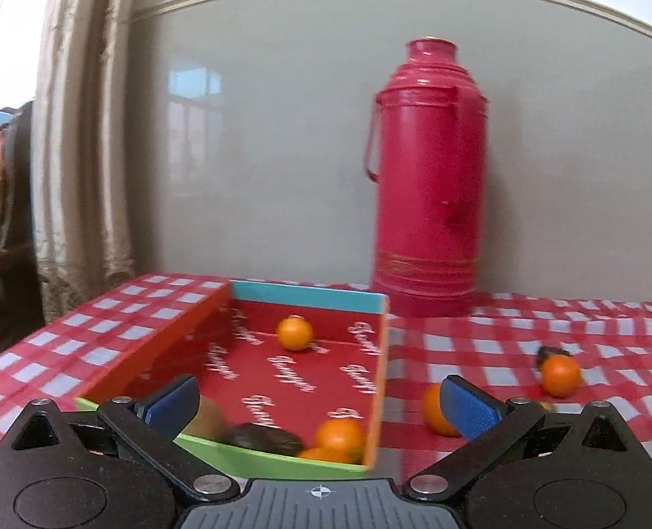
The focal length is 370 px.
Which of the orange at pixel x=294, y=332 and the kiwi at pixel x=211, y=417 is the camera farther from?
The orange, by depth.
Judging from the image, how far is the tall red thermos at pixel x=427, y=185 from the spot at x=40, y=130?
It's about 26 inches.
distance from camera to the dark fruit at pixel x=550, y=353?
I'd say 12 inches.
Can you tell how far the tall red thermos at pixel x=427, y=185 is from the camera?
About 16 inches.
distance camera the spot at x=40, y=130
It's about 19 inches away.
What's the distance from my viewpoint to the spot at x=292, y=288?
The camera is 15 inches from the spot at x=292, y=288.
